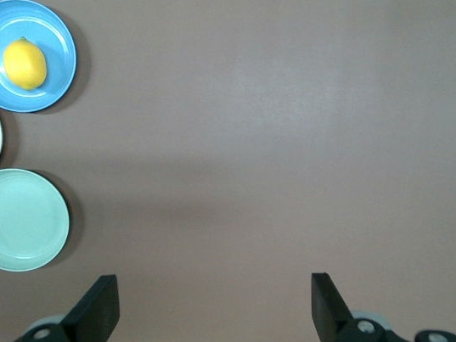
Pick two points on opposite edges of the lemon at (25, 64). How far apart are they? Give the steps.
True span ≈ 6.6 cm
Edges: (5, 72), (43, 57)
Span in pixels = √((43 - 5)² + (72 - 57)²) = 41 px
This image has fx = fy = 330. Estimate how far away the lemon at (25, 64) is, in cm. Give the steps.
Distance = focal length · true span / span in pixels = 330 · 6.6 / 41 = 53.1 cm
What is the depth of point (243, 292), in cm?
66.4
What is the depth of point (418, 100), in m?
0.63
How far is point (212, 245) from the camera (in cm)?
65.3
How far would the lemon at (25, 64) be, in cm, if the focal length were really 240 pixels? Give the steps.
Distance = focal length · true span / span in pixels = 240 · 6.6 / 41 = 38.6 cm
